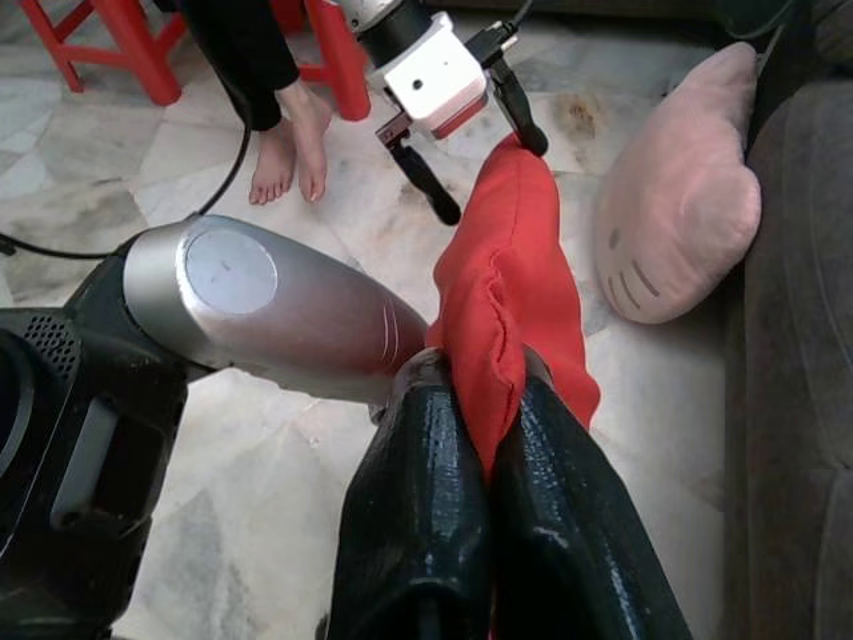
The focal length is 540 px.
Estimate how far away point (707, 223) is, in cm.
78.6
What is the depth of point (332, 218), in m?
1.164
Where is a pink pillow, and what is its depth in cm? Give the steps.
Position in the image: (680, 206)
Endpoints: (677, 87), (677, 315)
Size in the image = 315 - 87 = 228 px
Real size ≈ 38.3 cm
Depth = focal length * real size / size in the image = 540 * 38.3 / 228 = 90.7 cm
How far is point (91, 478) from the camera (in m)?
0.232
